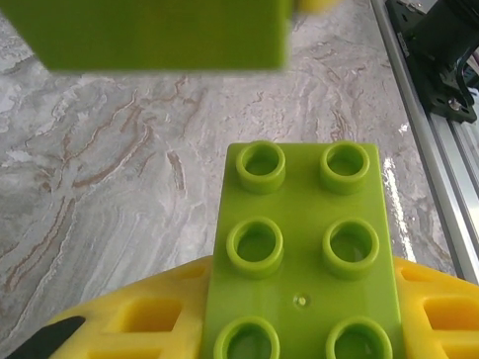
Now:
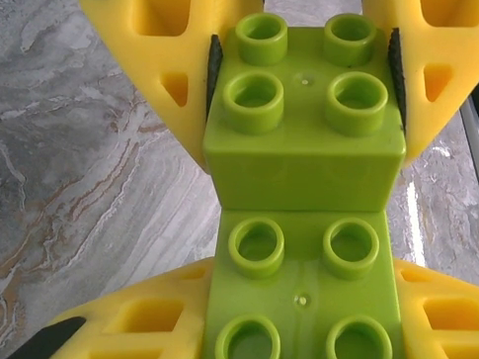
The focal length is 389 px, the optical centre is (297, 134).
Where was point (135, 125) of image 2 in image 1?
[69, 180]
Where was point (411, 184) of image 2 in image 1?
hidden
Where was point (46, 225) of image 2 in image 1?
out of view
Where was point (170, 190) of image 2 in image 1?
[111, 240]
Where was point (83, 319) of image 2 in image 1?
on the gripper
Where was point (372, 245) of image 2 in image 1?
on the gripper
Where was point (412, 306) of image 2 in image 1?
on the gripper
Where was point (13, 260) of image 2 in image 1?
out of view
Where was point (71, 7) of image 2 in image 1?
out of view
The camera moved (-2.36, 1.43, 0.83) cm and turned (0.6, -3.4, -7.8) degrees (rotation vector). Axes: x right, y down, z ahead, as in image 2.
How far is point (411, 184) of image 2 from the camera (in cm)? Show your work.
Same point in image 1: hidden, so can't triangulate
Depth ≈ 25.8 cm
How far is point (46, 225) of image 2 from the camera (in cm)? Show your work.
Same point in image 1: out of view, so can't triangulate
Depth ≈ 13.8 cm
